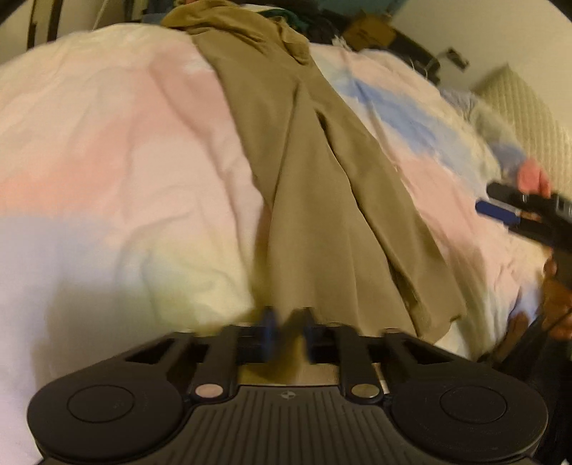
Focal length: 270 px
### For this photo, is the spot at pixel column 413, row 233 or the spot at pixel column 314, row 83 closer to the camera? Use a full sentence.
Comparing the spot at pixel column 413, row 233 with the spot at pixel column 314, row 83, the nearer to the camera is the spot at pixel column 413, row 233.

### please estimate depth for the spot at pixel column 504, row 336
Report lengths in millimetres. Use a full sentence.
In this image, the depth of the spot at pixel column 504, row 336 is roughly 340 mm.

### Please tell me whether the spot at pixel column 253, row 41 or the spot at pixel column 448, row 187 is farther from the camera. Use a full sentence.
Of the spot at pixel column 253, row 41 and the spot at pixel column 448, row 187, the one farther from the camera is the spot at pixel column 448, row 187.

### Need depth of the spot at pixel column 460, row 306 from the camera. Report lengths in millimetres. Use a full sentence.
From the viewpoint of this photo, the spot at pixel column 460, row 306 is 250 mm away.

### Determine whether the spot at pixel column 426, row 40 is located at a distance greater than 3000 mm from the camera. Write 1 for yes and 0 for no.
0

